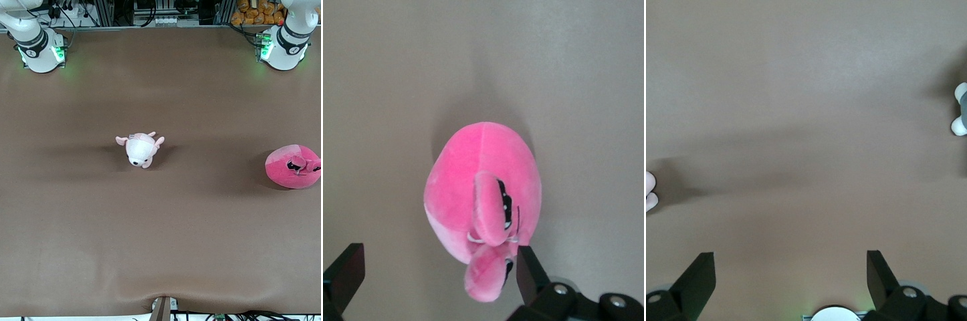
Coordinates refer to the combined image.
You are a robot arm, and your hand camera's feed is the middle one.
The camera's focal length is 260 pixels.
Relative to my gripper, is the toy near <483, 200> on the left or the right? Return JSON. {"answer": "right"}
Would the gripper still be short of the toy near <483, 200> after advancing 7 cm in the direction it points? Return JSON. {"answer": false}
